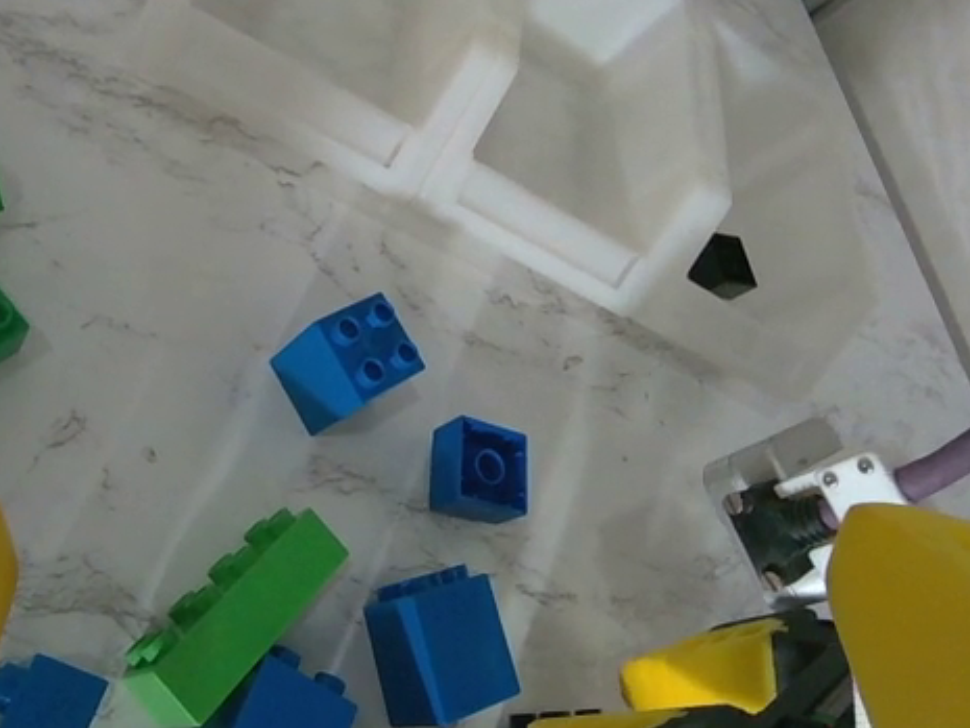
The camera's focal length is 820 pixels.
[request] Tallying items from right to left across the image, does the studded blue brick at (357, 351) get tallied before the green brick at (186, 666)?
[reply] yes
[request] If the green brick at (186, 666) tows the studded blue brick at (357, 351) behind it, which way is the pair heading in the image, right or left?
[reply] left
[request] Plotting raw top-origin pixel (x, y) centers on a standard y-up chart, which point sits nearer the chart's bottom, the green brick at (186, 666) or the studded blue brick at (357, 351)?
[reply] the studded blue brick
